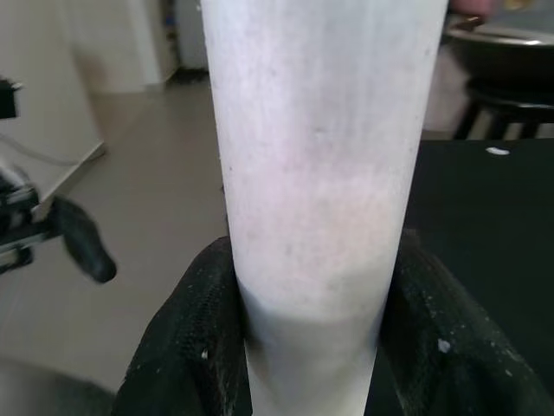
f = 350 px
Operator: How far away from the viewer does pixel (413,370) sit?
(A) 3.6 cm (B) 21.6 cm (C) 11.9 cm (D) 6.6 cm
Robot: D
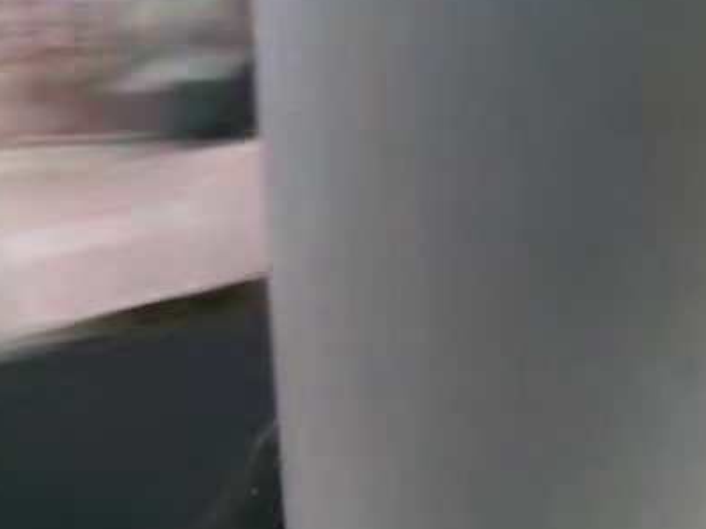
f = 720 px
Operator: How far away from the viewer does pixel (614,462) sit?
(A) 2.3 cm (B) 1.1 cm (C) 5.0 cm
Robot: C
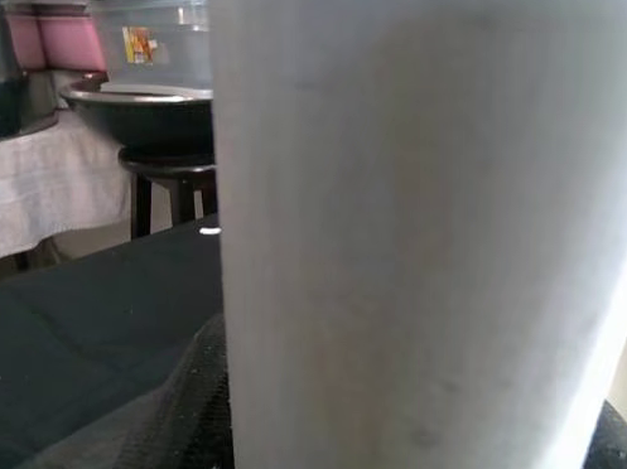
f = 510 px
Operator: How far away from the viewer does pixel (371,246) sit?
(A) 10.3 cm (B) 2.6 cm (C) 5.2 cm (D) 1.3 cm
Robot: C
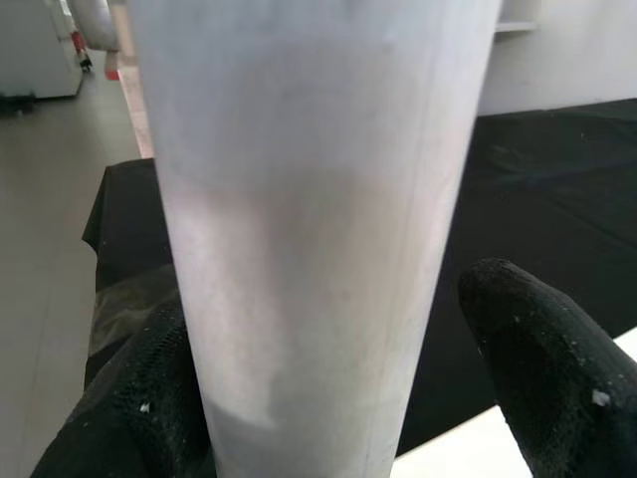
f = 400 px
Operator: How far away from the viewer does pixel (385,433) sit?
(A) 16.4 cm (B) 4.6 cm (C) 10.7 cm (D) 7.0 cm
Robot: D
